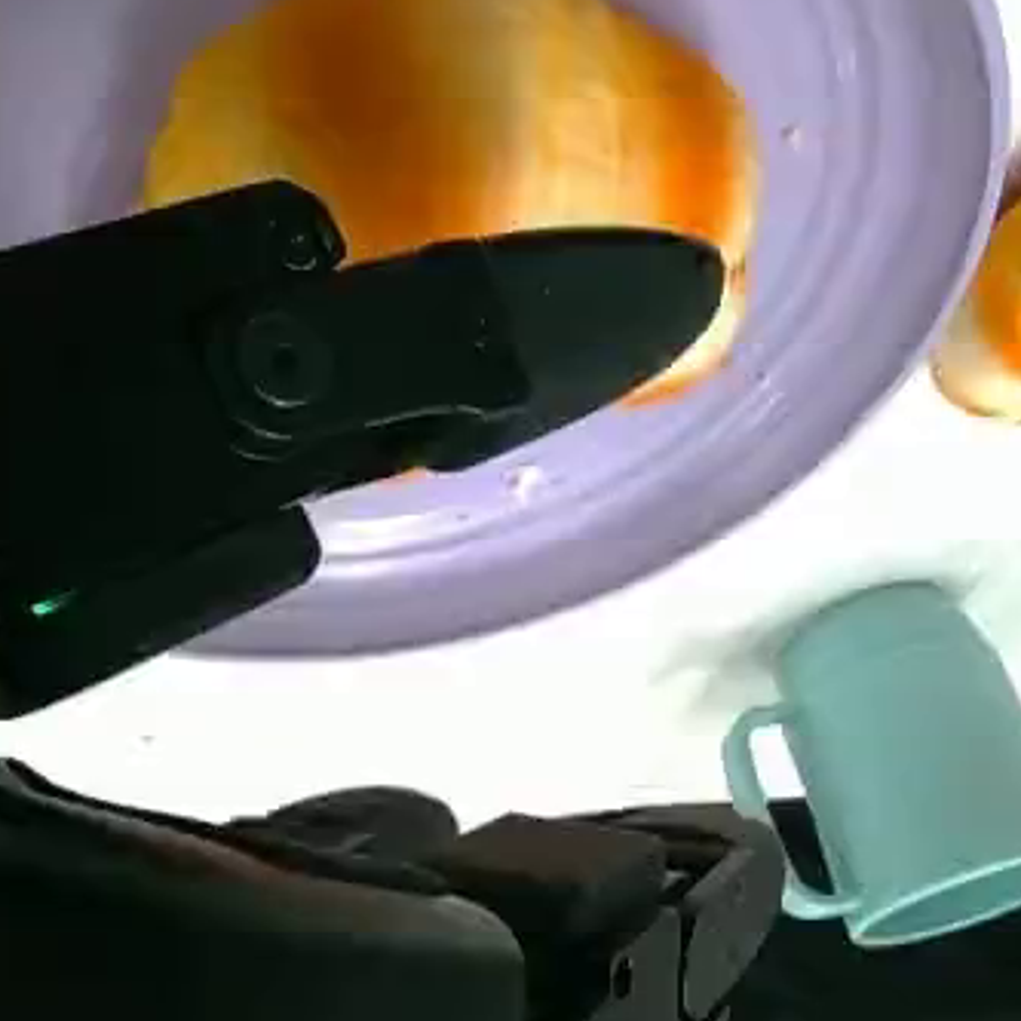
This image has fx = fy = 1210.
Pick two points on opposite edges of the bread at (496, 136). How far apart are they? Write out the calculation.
Actual span: about 7.7 cm
Endpoints: (227, 29), (751, 238)
Apparent span = sqrt((751 - 227)^2 + (238 - 29)^2) = 564 px
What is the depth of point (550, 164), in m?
0.149
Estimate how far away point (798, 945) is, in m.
0.825
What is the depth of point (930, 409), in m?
0.294
